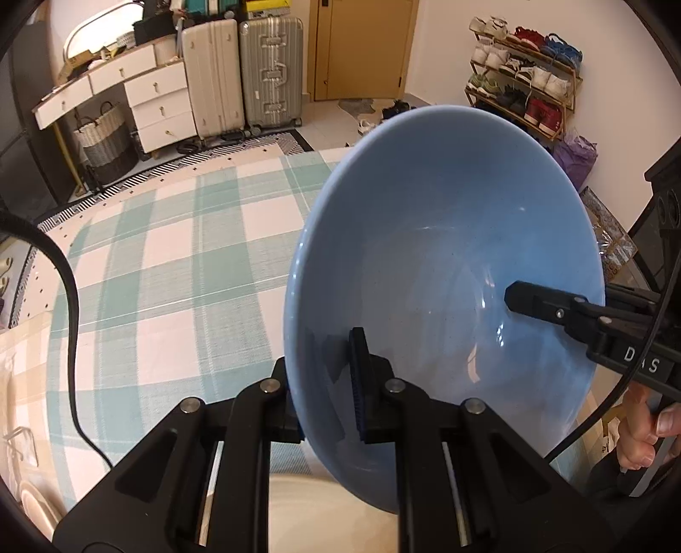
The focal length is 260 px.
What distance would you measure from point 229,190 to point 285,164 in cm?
13.4

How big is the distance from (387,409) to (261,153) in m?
1.753

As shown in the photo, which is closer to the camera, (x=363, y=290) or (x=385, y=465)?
(x=385, y=465)

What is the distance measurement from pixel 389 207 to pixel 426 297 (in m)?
0.068

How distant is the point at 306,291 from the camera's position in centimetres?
8.3

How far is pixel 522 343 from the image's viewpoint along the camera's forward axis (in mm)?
153

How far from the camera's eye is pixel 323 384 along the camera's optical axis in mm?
93

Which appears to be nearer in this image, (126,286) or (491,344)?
(491,344)

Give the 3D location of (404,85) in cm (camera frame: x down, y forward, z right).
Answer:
(-208.9, 243.9, 83.8)

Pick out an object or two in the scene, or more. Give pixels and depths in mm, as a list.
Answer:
- glossy light-blue bowl [447, 272]: 164 mm
- table [170, 272]: 336 mm

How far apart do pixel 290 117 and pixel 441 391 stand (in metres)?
2.028

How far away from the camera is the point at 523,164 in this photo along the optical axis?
123 millimetres

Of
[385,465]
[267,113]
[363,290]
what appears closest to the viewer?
[385,465]

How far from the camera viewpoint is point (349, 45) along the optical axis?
186.6 cm

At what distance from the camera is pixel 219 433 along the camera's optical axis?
2.45 inches

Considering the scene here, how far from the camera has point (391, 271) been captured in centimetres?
14.9

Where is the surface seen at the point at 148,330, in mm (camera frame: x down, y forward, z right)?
(90, 278, -249)

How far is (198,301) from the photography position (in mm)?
313
